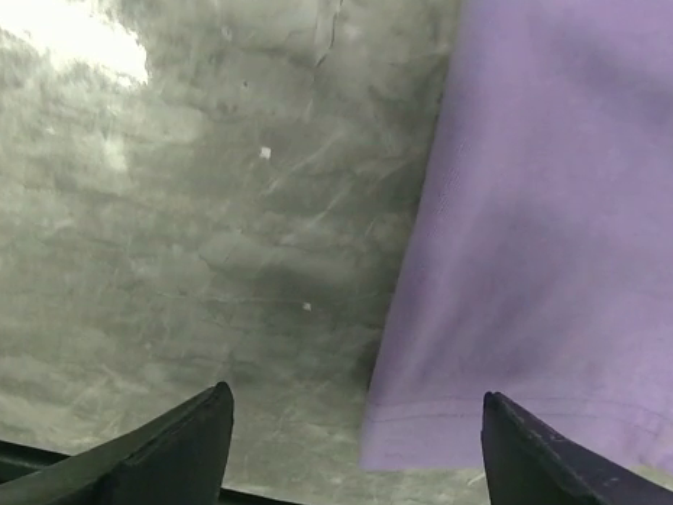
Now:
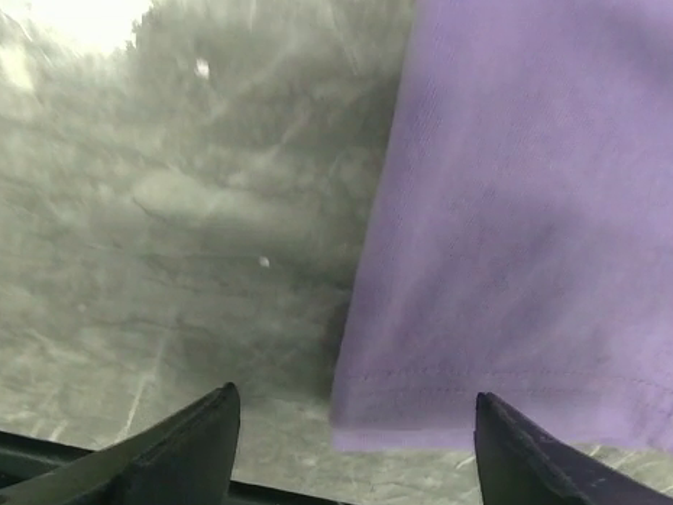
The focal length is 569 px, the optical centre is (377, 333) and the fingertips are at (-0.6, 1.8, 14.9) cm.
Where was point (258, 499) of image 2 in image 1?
out of view
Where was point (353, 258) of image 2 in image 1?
[383, 302]
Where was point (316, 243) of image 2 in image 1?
[351, 290]
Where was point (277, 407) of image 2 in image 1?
[310, 431]
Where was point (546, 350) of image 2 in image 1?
[550, 381]
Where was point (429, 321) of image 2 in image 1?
[447, 354]
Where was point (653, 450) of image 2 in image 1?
[643, 466]
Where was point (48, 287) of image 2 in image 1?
[121, 329]
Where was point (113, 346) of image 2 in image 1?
[171, 379]
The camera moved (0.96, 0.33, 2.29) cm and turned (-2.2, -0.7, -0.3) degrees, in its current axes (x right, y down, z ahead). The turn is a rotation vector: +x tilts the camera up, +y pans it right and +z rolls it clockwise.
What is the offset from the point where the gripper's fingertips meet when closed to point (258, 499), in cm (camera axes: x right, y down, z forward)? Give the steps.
Same point in image 1: out of view, so can't triangulate
Depth ~ 18.9 cm
Right of the camera = (x - centre x) * depth / focal length = (258 - 377) * 18.9 / 569 = -4.0 cm
Down from the camera = (y - centre y) * depth / focal length = (499 - 333) * 18.9 / 569 = 5.5 cm
From the fingertips = (right, down, depth) - fingertips = (-4.0, 5.5, 18.9) - (-0.6, 1.8, 14.9) = (-3.4, 3.7, 4.0) cm
Is that point where the fingertips would close? no
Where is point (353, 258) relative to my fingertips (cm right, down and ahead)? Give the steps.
Same point in image 1: (383, 302)
Lens distortion: small
With the camera's turn undone = (383, 302) rotated by (2.2, 0.7, 0.3) degrees = (390, 280)
Parallax in x = 390 - 353 = 37 px
Pixels from centre = 390 - 377 = 13 px
Depth = (focal length * move right - pixels from centre * move ahead) / parallax = (569 * 0.96 - 13 * 2.29) / 37 = (546.24 - 29.77) / 37 = 516.47 / 37 = 14.0 cm
Right of the camera = (x - centre x) * depth / focal length = (353 - 377) * 14.0 / 569 = -0.6 cm
Down from the camera = (y - centre y) * depth / focal length = (258 - 333) * 14.0 / 569 = -1.8 cm
From the fingertips = (right, down, depth) - fingertips = (-0.6, -1.8, 14.0) - (-0.6, 1.8, 14.9) = (0.0, -3.6, -0.9) cm
Is that point where the fingertips would close? no
